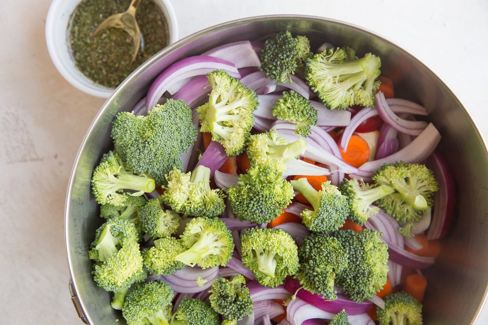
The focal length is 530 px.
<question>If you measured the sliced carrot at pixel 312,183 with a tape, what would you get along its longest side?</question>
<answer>About 2.9 cm</answer>
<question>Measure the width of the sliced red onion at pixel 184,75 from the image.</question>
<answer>About 1.6 cm</answer>
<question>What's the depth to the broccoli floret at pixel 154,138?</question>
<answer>About 37.2 cm</answer>
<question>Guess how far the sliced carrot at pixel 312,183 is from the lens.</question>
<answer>About 40.4 cm</answer>
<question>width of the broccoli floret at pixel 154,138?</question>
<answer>About 5.5 cm</answer>
